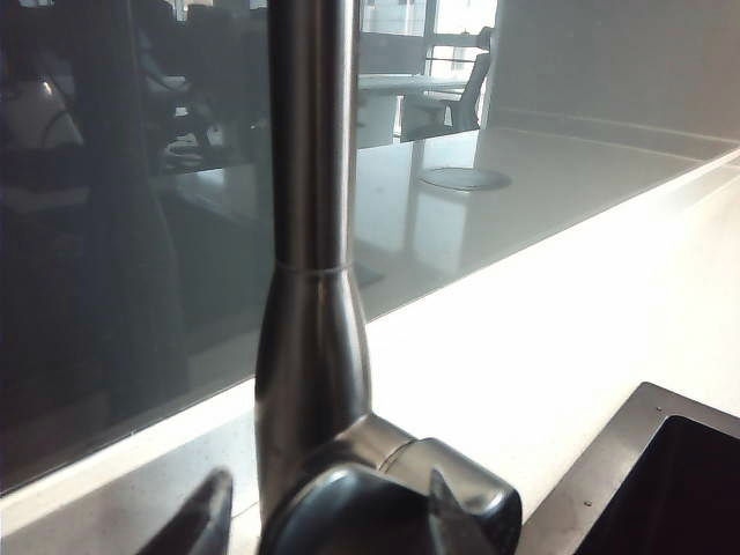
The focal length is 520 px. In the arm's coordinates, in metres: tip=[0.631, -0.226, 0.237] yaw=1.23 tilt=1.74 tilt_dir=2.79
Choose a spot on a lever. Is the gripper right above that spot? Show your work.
Lever: at (393, 498)
Spot straight below the gripper: (328, 489)
Error right in the image ≈ 0.012 m
Error up in the image ≈ 0.005 m
Image right, in the arm's axes = (cos(yaw), sin(yaw)) = (cos(1.23), sin(1.23)) = (0.334, 0.942)
Image up, in the arm's axes = (-sin(yaw), cos(yaw)) = (-0.942, 0.334)
Move = error right · image right + error up · image up = 0.012 · (0.334, 0.942) + 0.005 · (-0.942, 0.334) = (-0.001, 0.013) m
Target = tip + move = (0.631, -0.226) + (-0.001, 0.013) = (0.630, -0.213) m
Distance to move = √((-0.001)² + 0.013²) = 0.013 m
Lined up (within 0.02 m)? 0.013 < 0.02, so yes
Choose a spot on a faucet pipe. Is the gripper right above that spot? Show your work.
Faucet pipe: at (310, 231)
Spot straight below the gripper: (328, 489)
Error right in the image ≈ -0.011 m
Error up in the image ≈ 0.075 m
Image right, in the arm's axes = (cos(yaw), sin(yaw)) = (cos(1.23), sin(1.23)) = (0.334, 0.942)
Image up, in the arm's axes = (-sin(yaw), cos(yaw)) = (-0.942, 0.334)
Move = error right · image right + error up · image up = -0.011 · (0.334, 0.942) + 0.075 · (-0.942, 0.334) = (-0.074, 0.015) m
Target = tip + move = (0.631, -0.226) + (-0.074, 0.015) = (0.557, -0.211) m
Distance to move = √((-0.074)² + 0.015²) = 0.076 m
Lined up (within 0.02 m)? 0.076 ≥ 0.02, so no
